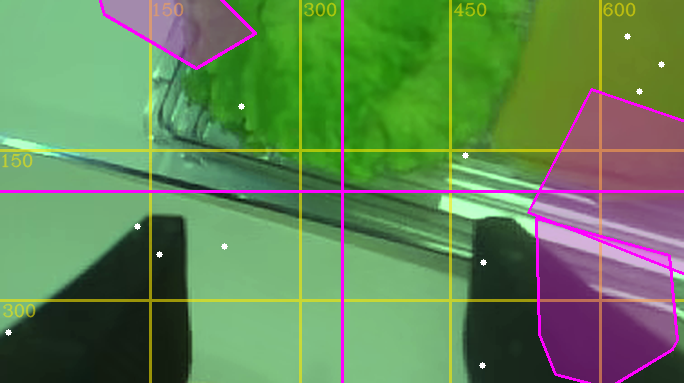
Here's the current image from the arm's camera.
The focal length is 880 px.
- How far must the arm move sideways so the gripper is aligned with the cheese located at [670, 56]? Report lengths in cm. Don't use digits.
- Right by ten centimetres.
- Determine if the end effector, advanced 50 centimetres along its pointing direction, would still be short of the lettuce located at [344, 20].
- No.
